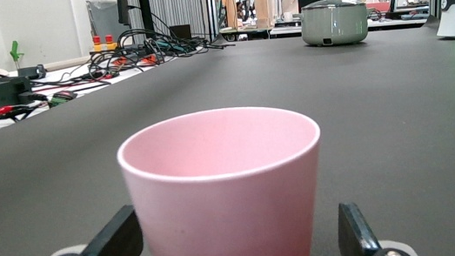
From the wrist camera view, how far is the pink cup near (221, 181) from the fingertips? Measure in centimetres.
8.0
